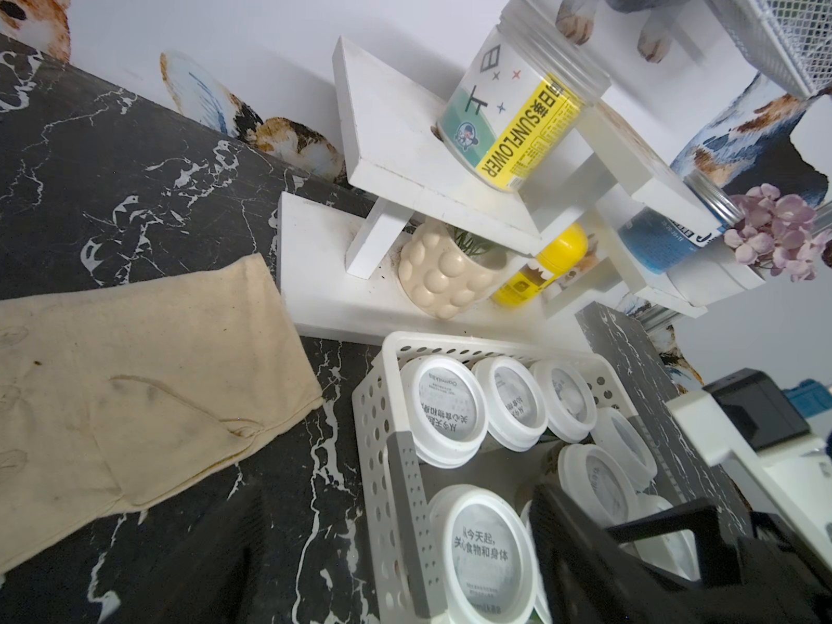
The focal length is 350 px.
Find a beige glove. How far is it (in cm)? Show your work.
Position in the image: (88, 399)
Edges: (19, 299), (123, 510)
Span in the image = sqrt((123 - 19)^2 + (510 - 299)^2) = 235 px
Physical span ≈ 12.9 cm
Distance from the camera = focal length * physical span / span in the image = 350 * 12.9 / 235 = 19.2 cm
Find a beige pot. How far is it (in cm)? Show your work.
Position in the image: (442, 278)
Edges: (400, 252), (487, 291)
Span in the image = sqrt((487 - 400)^2 + (291 - 252)^2) = 95 px
Physical span ≈ 9.6 cm
Distance from the camera = focal length * physical span / span in the image = 350 * 9.6 / 95 = 35.4 cm
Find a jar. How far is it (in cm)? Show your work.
Position in the image: (525, 89)
Edges: (472, 60), (559, 139)
Span in the image = sqrt((559 - 472)^2 + (139 - 60)^2) = 118 px
Physical span ≈ 7.6 cm
Distance from the camera = focal length * physical span / span in the image = 350 * 7.6 / 118 = 22.5 cm
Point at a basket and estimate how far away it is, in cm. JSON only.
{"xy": [404, 553], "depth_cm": 18.8}
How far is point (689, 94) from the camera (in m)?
0.429
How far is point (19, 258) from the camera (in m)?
0.216
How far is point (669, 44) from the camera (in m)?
0.387
